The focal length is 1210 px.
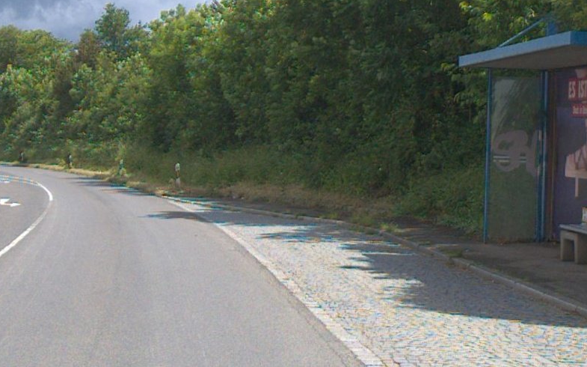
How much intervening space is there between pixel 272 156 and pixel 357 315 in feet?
95.1

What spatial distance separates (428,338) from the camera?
33.3 feet

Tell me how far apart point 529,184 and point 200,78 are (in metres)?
30.5

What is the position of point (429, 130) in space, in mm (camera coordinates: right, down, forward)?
(3261, -1214, 29144)

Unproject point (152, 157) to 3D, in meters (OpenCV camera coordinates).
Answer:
(-7.04, -1.23, 59.76)

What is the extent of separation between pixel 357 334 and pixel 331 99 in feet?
73.3

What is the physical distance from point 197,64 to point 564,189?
29.4 meters

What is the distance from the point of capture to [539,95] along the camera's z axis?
64.4 feet

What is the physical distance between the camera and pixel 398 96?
96.0ft

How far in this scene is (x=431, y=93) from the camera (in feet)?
93.7

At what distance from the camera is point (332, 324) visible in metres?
10.9

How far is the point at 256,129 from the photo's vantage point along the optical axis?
44.9 metres

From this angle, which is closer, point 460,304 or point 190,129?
point 460,304

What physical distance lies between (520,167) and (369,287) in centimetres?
639

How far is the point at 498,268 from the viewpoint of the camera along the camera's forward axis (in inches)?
627

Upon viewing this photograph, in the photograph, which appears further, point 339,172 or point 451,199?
point 339,172

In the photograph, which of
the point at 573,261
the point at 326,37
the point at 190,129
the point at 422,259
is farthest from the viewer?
the point at 190,129

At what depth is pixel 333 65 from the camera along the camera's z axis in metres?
30.4

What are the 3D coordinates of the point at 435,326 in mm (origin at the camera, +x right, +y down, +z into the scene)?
(1278, 1233, 11008)

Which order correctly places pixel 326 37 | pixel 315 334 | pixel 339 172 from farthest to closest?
pixel 339 172 > pixel 326 37 > pixel 315 334

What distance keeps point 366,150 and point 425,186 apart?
218 inches

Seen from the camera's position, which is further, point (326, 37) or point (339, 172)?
point (339, 172)

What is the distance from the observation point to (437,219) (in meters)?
25.3
